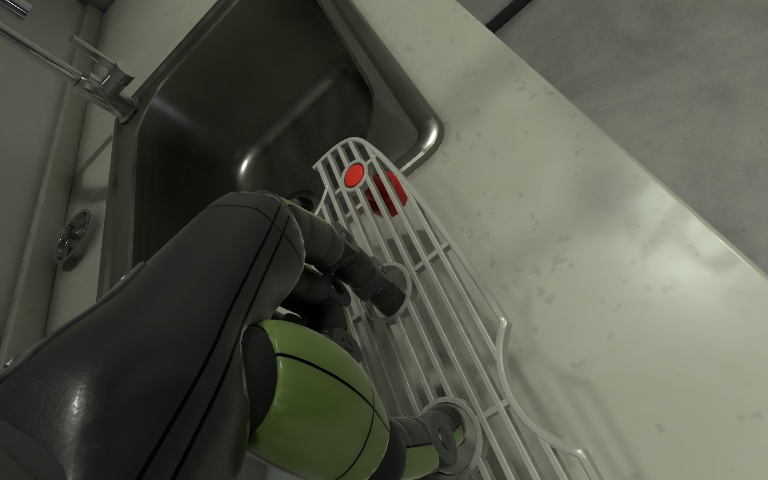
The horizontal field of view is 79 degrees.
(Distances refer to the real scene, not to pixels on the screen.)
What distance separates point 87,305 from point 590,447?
55.9 cm

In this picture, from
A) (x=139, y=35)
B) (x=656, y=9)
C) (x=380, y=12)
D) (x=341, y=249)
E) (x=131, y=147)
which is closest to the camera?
(x=341, y=249)

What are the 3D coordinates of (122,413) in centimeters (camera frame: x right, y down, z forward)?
(-3.8, 2.5, 6.8)

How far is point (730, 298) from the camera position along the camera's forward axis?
0.19 meters

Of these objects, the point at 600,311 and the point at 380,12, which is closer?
the point at 600,311

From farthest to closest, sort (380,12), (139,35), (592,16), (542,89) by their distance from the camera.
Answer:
1. (592,16)
2. (139,35)
3. (380,12)
4. (542,89)

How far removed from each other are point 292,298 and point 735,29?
4.774ft

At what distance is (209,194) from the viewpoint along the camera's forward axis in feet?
2.41

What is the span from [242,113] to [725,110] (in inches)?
42.92

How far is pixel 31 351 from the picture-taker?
7.5 centimetres

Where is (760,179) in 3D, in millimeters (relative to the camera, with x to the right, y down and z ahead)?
(804, -129, 1000)

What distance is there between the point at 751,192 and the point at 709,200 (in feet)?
0.25

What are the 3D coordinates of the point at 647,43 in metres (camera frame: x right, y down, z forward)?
(0.728, -0.543, 1.294)

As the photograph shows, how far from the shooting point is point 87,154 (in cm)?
80.5

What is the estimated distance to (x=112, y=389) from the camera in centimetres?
7.0

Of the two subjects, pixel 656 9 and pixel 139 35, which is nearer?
pixel 139 35

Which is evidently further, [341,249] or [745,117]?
[745,117]

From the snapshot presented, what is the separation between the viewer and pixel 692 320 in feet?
0.63

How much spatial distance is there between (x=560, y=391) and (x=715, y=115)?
1199 millimetres

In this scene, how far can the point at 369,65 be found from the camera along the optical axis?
0.41 metres

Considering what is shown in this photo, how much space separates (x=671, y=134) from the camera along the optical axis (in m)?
1.15

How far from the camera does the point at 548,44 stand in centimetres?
150.3

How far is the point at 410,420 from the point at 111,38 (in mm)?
1244
